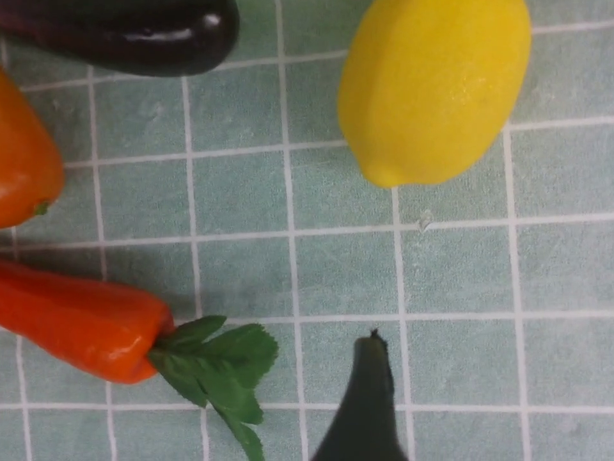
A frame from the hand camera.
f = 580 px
Compute the depth of the spot at pixel (63, 103) in camera coordinates. 288 millimeters.
camera to the spot at pixel (2, 63) distance pls 295 millimeters.
what depth is the spot at pixel (490, 45) at 196 millimeters.
